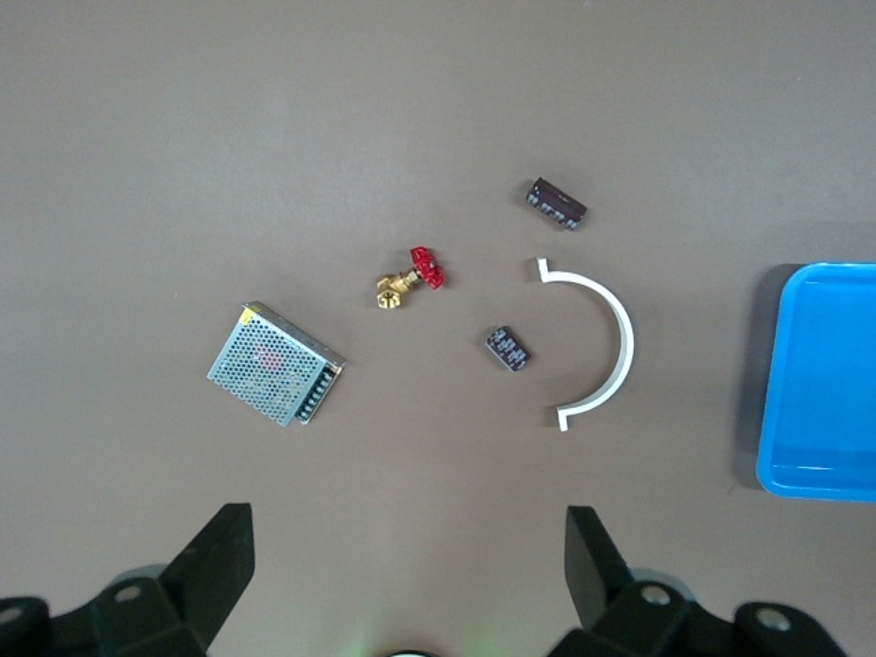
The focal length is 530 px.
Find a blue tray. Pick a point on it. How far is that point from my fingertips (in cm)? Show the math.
Where the fingertips would meet: at (409, 534), depth ≈ 16.4 cm
Blue tray: at (816, 452), depth ≈ 61.2 cm
Ahead = object depth − fingertip depth = 61.2 − 16.4 = 44.8 cm
Right of the fingertips ≈ 44.6 cm
Down from the fingertips ≈ 7.5 cm
Distance = √(ahead² + right² + down²) = √(44.8² + 44.6² + 7.5²) = 63.7 cm
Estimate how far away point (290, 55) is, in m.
0.574
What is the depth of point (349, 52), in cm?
57.0
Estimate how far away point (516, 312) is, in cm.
61.0
